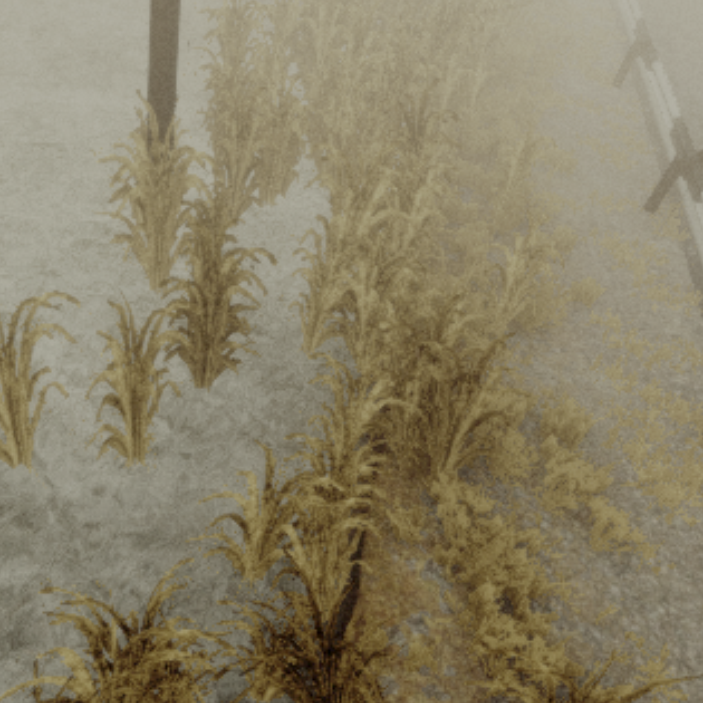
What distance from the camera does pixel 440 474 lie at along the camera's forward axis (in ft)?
19.0

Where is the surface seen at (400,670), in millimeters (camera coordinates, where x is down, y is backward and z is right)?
(2368, -5002, 360)

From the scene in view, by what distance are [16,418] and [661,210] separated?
10.1 meters

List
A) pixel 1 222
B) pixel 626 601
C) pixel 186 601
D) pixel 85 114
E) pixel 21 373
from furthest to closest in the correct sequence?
1. pixel 85 114
2. pixel 1 222
3. pixel 626 601
4. pixel 186 601
5. pixel 21 373

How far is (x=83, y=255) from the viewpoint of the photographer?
807cm

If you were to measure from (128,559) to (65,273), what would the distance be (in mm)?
3691

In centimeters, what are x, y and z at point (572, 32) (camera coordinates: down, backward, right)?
(-643, -1640, 452)

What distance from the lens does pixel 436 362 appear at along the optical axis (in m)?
6.07

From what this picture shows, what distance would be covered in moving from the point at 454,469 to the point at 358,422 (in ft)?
3.37

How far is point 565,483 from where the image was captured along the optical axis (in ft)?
20.9

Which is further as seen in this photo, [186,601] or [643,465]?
[643,465]

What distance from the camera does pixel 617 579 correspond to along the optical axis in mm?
6101

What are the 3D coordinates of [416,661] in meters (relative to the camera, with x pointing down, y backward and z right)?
(2.33, -5.07, 0.48)

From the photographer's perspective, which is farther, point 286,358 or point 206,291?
point 286,358

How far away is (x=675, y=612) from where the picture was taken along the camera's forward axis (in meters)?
5.99

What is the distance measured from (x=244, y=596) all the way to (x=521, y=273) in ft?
14.7

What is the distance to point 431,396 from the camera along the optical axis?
629 centimetres

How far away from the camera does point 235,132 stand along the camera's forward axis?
836 cm

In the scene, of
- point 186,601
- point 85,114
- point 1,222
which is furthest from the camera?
point 85,114

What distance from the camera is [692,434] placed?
787cm

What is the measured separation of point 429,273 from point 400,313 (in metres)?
1.81

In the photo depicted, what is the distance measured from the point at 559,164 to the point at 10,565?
958cm

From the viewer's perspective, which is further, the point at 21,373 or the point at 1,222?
the point at 1,222
